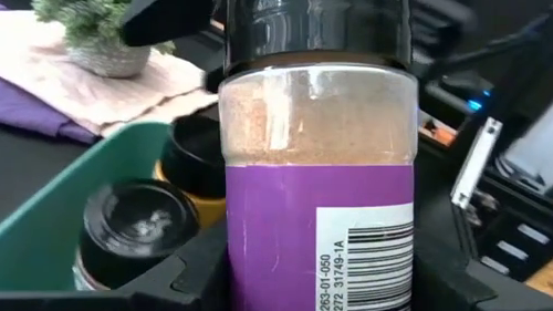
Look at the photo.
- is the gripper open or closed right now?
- it looks closed around the jar, with a black finger on either side of it.
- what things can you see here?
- a jar of brownish powder with a barcode, a green bin with black-lidded jars, a potted plant, some pink and purple cloth, and black equipment in the background.
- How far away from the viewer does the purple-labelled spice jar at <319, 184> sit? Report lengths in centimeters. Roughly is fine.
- About 7 cm.
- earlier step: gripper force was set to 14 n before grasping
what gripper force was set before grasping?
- the gripper force was set to 14 n.
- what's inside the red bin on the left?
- the bin is green, and it holds black-lidded jars.
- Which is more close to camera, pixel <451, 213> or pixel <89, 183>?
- I'd say pixel <89, 183>.
